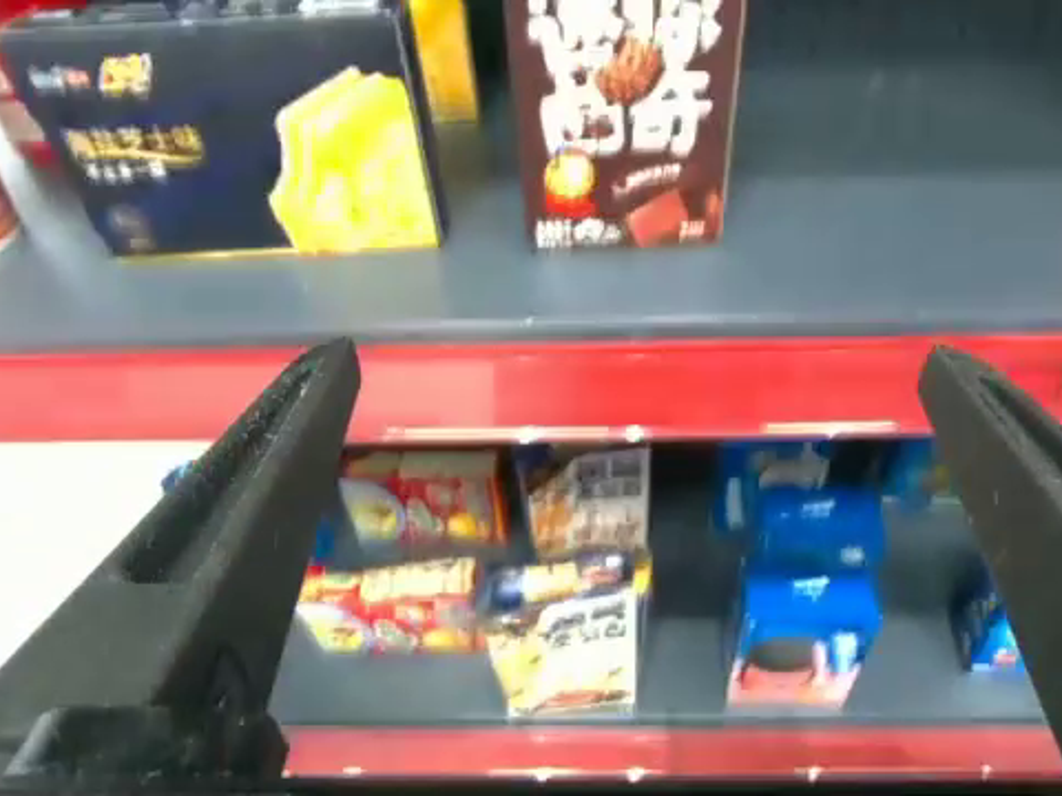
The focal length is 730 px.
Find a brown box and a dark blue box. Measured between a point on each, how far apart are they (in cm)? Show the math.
Brown box: at (622, 122), depth ≈ 28.2 cm
Dark blue box: at (237, 133), depth ≈ 28.7 cm
Offset across the image ≈ 15.4 cm
Depth offset = 28.7 - 28.2 = 0.5 cm
Distance = sqrt(offset across the image^2 + depth offset^2) = sqrt(15.4^2 + 0.5^2) = 15.4 cm
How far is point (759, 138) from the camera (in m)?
0.398
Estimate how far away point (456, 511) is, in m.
0.651
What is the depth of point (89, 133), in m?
0.287
